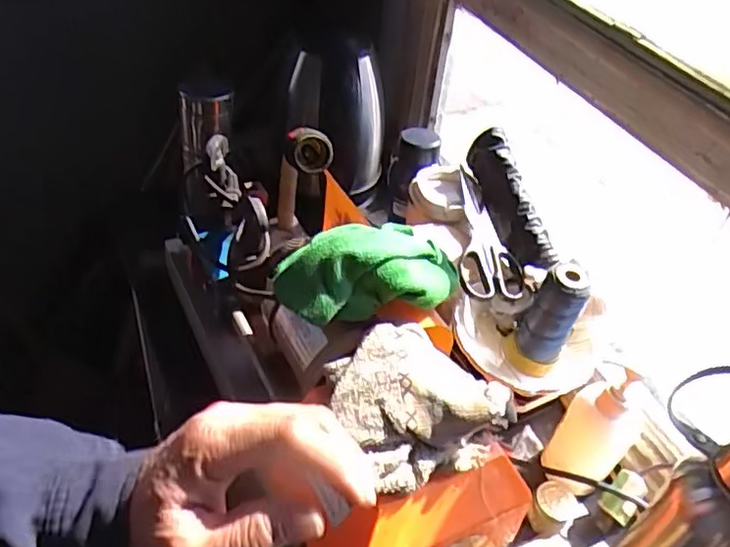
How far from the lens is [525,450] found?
25.08 inches

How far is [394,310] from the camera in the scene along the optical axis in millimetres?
482

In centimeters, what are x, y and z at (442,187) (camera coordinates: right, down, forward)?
(8.6, -9.6, 71.3)

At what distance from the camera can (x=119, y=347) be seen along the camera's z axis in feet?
3.559

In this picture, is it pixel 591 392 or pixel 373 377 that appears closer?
pixel 373 377

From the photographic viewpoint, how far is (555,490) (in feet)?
1.883

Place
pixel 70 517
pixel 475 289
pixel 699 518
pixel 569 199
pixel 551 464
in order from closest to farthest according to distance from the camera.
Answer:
pixel 70 517, pixel 699 518, pixel 551 464, pixel 475 289, pixel 569 199

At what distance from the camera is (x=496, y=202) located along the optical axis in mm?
715

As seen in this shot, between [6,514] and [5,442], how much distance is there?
45mm

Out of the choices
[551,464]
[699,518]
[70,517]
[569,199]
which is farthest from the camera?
[569,199]

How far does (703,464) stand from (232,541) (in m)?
0.304

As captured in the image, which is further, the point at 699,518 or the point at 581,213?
the point at 581,213

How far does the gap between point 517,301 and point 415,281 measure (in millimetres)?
188

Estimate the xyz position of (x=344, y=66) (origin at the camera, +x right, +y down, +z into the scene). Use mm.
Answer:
(-22, -230, 705)

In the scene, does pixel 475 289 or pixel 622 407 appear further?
pixel 475 289

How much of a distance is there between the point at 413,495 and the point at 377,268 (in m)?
0.160

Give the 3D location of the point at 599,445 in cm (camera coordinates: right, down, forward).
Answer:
(20.7, 15.1, 55.9)

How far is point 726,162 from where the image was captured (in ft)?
1.457

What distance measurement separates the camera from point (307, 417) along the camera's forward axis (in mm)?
316

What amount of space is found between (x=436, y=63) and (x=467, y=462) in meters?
0.508

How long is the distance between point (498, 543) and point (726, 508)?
0.177 m

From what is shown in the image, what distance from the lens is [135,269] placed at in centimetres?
74.6

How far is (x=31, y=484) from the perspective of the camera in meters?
0.317
